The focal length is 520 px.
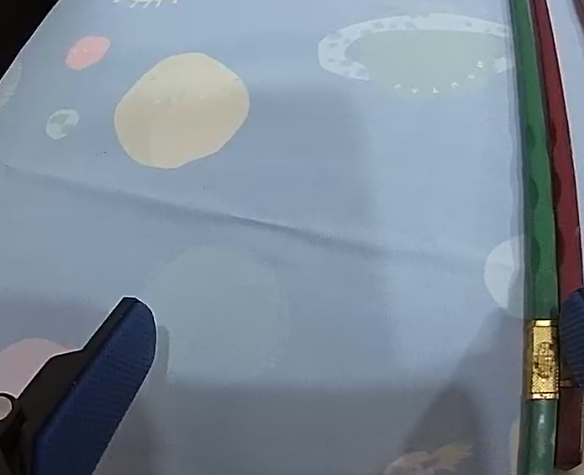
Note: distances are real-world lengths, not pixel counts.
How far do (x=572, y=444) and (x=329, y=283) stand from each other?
7.6 centimetres

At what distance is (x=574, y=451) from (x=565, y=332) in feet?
0.10

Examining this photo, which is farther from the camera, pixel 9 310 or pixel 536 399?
pixel 9 310

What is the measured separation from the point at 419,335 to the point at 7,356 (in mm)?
122

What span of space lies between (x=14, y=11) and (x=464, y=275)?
1.893ft

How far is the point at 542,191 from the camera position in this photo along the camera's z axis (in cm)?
13.3

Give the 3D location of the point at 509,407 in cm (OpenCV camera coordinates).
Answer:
(5.1, 4.3, 11.4)

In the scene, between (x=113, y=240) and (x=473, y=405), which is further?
(x=113, y=240)

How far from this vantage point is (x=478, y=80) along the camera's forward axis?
153 mm

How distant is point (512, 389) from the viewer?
11.6 centimetres

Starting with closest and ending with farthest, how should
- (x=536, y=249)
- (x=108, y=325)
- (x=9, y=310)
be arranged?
(x=108, y=325)
(x=536, y=249)
(x=9, y=310)

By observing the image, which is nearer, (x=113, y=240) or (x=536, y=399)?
(x=536, y=399)

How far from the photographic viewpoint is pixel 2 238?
6.29 inches

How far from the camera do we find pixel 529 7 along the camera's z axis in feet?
0.53

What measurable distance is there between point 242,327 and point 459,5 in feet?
0.44

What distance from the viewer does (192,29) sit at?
18.4 centimetres

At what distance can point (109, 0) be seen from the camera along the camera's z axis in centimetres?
20.2

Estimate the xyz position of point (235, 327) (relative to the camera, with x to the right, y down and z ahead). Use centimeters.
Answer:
(-1.5, 2.4, 13.5)

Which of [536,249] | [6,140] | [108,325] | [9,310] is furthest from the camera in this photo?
[6,140]

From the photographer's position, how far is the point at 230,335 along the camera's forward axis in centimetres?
13.5

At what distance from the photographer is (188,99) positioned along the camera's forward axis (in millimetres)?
170

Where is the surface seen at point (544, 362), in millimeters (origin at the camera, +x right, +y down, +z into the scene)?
(61, 33, 115)

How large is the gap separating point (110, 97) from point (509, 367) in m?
0.16
